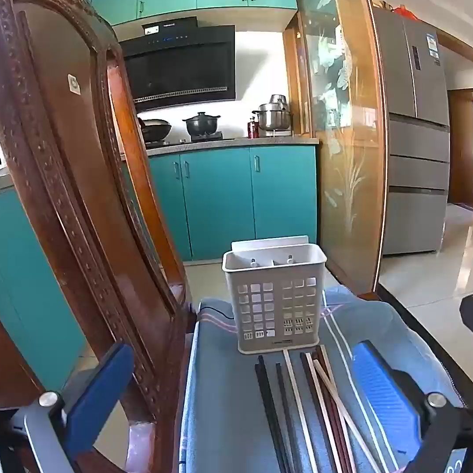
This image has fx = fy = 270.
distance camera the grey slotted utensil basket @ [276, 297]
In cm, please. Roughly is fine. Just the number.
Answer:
38
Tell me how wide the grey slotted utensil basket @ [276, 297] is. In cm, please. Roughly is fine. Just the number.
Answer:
14
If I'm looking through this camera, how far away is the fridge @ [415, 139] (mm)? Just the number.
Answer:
1349
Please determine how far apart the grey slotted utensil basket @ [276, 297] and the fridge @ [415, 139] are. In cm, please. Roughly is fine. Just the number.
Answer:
170
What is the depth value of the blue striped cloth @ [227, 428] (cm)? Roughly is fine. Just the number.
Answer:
29
